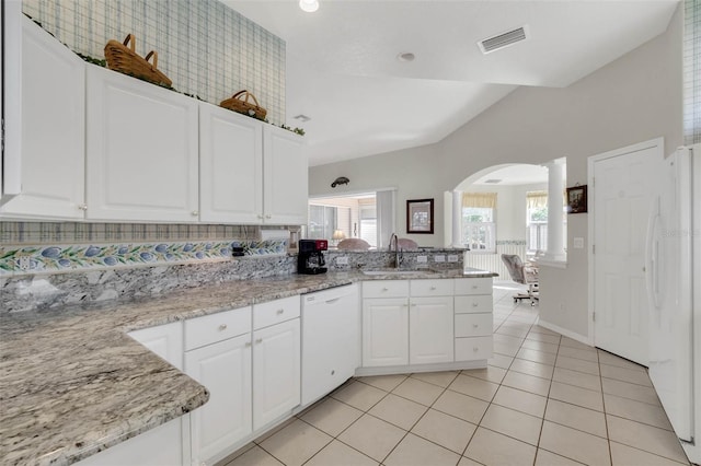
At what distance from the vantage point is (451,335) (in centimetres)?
271

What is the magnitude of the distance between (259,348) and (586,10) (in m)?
3.19

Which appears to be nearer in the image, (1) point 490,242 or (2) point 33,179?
(2) point 33,179

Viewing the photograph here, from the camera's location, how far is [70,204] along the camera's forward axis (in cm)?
136

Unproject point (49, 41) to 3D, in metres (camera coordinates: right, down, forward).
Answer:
(-1.19, -0.76, 1.23)

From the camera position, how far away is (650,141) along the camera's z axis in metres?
2.71

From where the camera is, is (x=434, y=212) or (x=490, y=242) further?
(x=490, y=242)

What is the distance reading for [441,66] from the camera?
116 inches

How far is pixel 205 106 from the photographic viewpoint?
6.19 ft

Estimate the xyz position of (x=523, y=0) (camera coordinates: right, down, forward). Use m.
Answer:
(1.17, -1.58, 2.11)

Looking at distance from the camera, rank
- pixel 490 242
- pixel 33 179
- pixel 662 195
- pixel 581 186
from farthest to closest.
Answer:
pixel 490 242
pixel 581 186
pixel 662 195
pixel 33 179

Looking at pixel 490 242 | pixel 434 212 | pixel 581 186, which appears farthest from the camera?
pixel 490 242

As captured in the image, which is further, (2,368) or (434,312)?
(434,312)

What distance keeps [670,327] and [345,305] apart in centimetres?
197

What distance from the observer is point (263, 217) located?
2.25 meters

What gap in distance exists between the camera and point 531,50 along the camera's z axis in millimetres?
2719

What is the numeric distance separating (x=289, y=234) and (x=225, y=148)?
0.94 m

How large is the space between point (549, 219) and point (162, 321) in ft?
14.3

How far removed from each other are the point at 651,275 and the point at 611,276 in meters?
1.24

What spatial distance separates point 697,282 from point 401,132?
434 centimetres

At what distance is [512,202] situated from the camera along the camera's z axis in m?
7.74

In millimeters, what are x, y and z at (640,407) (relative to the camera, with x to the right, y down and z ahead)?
(2017, 1216, 2166)

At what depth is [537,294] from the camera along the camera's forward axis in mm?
5301
